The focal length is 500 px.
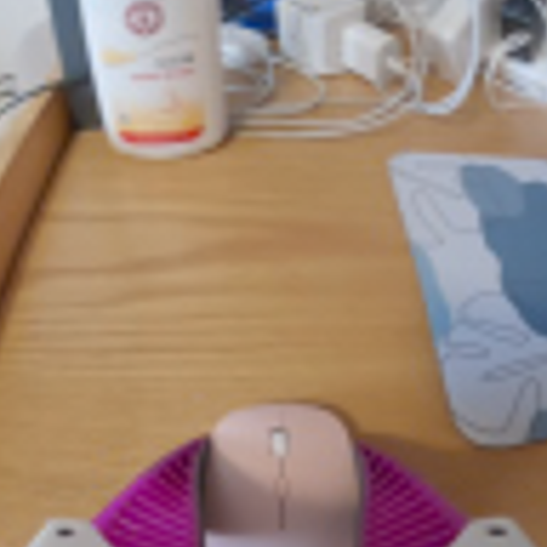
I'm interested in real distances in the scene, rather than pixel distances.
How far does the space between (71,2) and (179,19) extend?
0.305 ft

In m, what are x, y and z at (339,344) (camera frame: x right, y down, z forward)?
(0.033, 0.035, 0.245)

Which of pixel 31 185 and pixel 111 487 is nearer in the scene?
pixel 111 487

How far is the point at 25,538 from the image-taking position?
0.585 ft

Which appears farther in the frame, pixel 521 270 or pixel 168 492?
pixel 521 270

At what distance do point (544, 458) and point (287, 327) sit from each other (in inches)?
5.74

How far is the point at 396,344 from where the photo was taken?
0.802 ft

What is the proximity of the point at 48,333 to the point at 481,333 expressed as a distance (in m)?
0.231

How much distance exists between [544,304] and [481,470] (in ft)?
0.359

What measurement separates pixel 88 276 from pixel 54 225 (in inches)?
2.18

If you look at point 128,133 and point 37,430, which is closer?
point 37,430

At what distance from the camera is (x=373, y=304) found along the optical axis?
10.25 inches

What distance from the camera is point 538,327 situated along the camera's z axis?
0.247 m

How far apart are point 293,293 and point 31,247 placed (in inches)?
6.54

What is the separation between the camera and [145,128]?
1.022 ft

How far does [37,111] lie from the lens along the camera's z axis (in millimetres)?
310

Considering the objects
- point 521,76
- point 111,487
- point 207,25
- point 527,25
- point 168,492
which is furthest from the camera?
point 521,76

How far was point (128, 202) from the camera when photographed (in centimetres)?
31.1

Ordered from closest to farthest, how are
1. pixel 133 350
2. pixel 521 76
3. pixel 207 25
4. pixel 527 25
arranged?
pixel 133 350, pixel 207 25, pixel 527 25, pixel 521 76

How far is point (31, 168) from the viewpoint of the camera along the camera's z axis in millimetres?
302

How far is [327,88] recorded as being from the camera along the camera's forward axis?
397 mm

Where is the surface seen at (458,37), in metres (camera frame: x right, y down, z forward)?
(0.151, -0.191, 0.352)

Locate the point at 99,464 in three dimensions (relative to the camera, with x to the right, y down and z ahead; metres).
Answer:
(-0.078, 0.087, 0.204)
